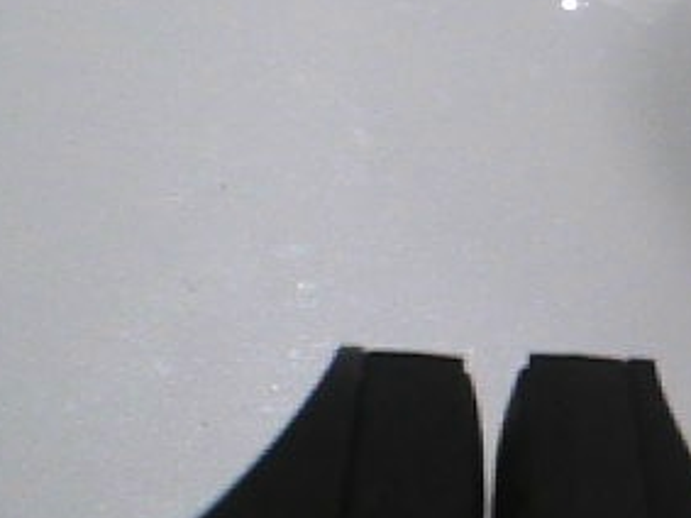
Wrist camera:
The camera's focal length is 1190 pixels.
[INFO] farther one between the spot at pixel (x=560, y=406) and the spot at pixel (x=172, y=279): the spot at pixel (x=172, y=279)
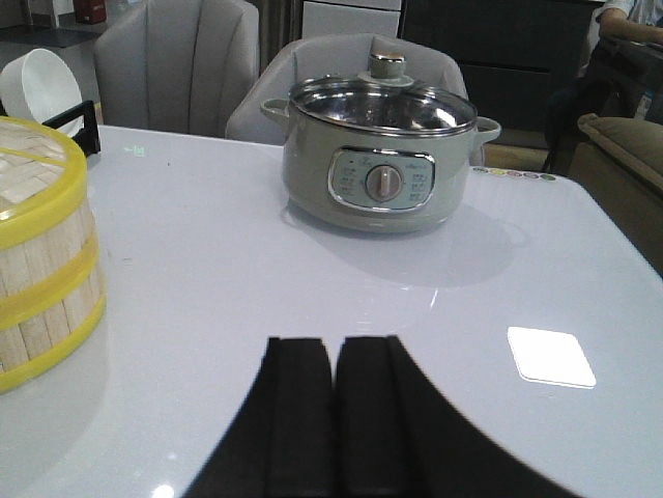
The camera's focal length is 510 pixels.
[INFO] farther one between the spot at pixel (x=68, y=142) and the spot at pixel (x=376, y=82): the spot at pixel (x=376, y=82)
